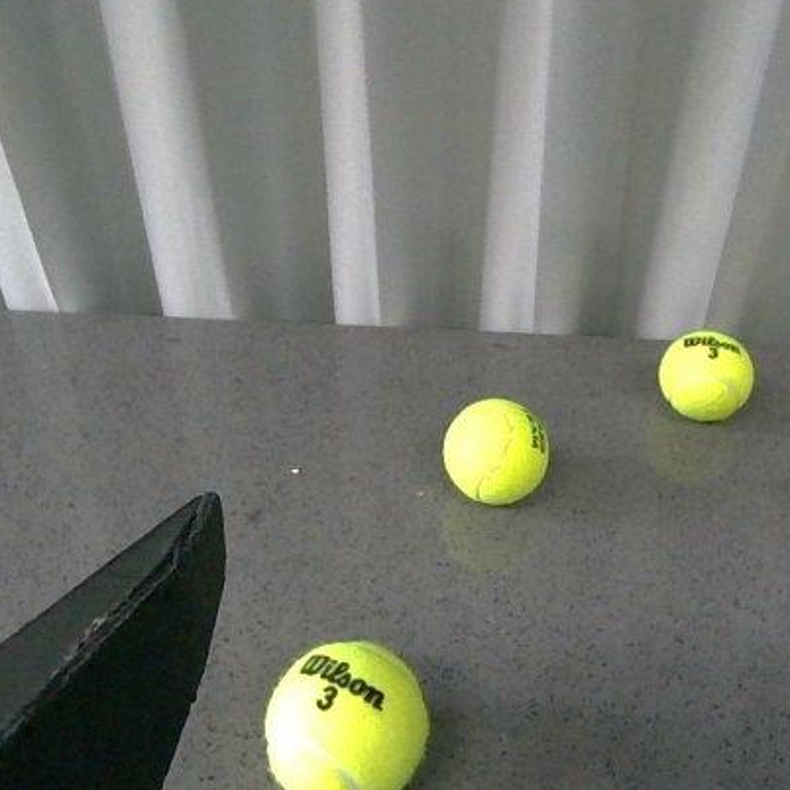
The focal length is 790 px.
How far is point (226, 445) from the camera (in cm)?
54.1
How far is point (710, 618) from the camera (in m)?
0.436
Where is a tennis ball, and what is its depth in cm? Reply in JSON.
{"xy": [346, 716], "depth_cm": 30.8}
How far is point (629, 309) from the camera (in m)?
0.719
